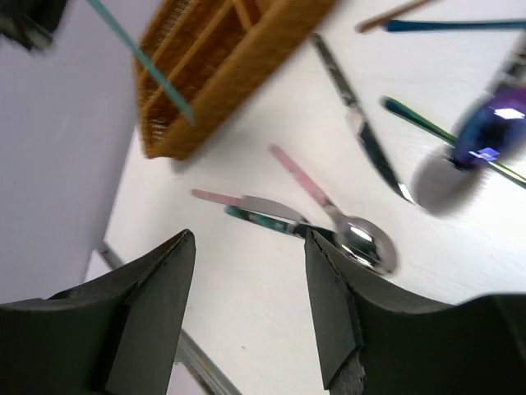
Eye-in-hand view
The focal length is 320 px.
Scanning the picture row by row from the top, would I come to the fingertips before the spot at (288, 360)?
Yes.
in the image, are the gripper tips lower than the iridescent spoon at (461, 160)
Yes.
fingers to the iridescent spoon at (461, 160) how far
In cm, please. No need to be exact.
Roughly 20 cm.
